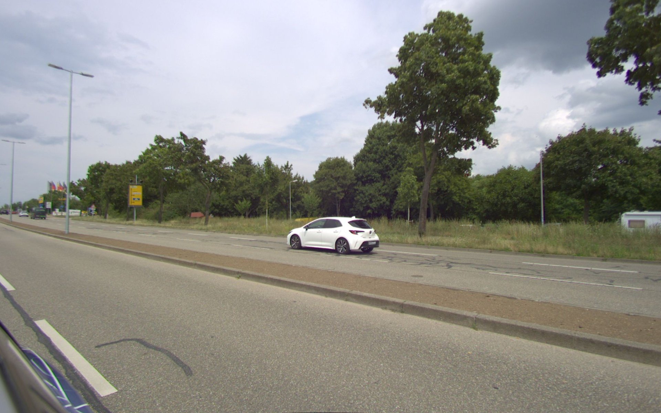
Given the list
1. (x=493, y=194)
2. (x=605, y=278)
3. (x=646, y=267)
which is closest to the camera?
(x=605, y=278)

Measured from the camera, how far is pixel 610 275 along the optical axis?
837 cm

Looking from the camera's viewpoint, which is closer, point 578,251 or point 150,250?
point 150,250

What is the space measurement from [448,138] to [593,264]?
37.7ft

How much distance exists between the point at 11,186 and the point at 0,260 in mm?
45711

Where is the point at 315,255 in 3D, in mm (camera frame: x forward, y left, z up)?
(12064, 357, -1717)

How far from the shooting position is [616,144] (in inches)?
1077

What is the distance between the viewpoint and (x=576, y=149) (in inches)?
1089

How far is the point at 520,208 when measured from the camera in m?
36.3

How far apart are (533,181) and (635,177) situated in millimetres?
7426

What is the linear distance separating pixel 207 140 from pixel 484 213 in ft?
104

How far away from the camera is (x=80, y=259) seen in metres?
10.6

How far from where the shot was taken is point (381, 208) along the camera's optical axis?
4634 centimetres

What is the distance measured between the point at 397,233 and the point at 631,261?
8.37 m

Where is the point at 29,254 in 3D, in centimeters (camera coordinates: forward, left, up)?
(1222, 1054, -169)

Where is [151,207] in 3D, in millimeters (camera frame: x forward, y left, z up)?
(66306, 33597, -327)

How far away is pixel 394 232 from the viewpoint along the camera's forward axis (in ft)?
40.6

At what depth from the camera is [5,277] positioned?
769cm

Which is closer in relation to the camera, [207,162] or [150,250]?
[150,250]

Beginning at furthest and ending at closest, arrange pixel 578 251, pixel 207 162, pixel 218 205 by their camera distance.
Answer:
pixel 218 205 → pixel 207 162 → pixel 578 251

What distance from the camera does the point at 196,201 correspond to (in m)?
62.8

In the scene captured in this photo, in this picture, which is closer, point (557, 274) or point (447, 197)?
point (557, 274)

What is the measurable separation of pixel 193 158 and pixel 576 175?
36371mm
